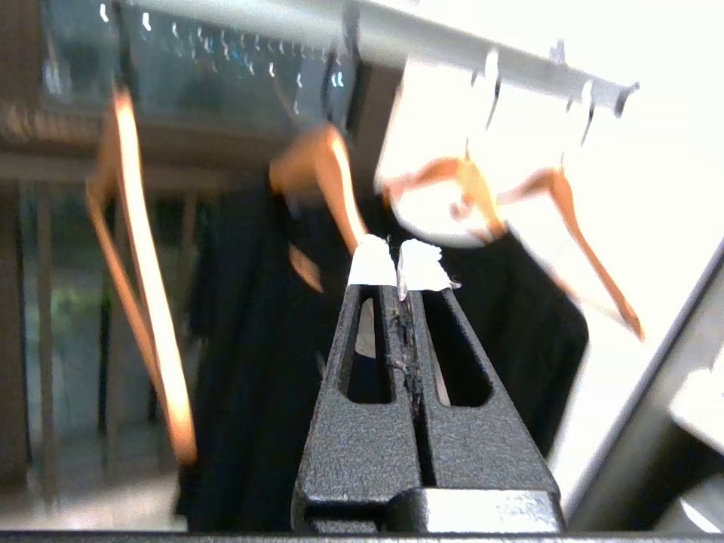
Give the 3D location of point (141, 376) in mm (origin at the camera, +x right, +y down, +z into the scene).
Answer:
(-498, 236, 1084)

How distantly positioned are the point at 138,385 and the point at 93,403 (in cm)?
9.9

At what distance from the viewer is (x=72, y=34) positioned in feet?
2.490

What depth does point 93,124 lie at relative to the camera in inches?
32.41

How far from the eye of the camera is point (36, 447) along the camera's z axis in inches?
40.82

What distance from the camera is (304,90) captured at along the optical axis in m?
1.003

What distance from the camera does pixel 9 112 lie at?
2.494ft

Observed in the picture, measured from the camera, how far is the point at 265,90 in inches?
37.97

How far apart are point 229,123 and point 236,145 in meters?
0.044

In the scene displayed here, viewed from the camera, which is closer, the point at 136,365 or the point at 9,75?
the point at 9,75

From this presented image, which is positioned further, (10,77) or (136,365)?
(136,365)

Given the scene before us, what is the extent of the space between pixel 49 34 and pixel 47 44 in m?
0.016

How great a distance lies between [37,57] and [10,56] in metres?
0.035

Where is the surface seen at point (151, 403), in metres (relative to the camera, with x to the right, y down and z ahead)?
(-0.499, 0.310, 1.135)

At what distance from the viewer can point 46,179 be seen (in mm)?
795

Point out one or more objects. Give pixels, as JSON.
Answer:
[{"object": "black garment", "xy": [259, 363]}]

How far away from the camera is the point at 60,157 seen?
0.803 metres
